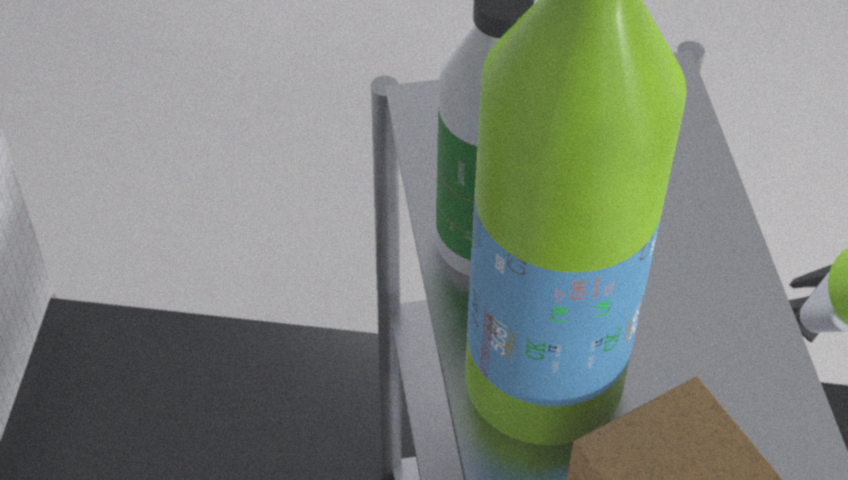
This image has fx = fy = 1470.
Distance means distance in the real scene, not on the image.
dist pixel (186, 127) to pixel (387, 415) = 140.3 cm.
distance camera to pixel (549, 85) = 59.7 cm.
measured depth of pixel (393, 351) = 118.0 cm.
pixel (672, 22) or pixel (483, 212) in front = Pixel (483, 212).
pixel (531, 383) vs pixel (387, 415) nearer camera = Pixel (531, 383).
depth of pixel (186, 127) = 256.2 cm.
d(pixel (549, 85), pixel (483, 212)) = 9.6 cm.
